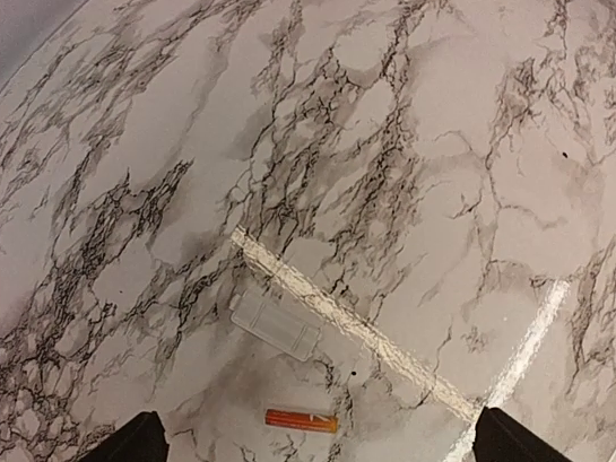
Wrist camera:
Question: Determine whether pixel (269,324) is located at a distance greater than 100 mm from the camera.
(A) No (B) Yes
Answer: (B)

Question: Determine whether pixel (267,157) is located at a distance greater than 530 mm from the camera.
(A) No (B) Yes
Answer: (A)

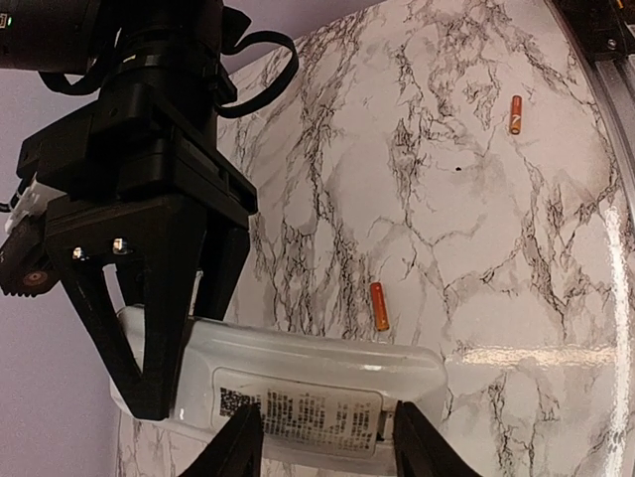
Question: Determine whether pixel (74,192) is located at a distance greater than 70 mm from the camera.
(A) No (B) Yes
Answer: (B)

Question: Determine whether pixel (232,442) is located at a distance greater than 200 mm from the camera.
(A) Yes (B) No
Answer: (B)

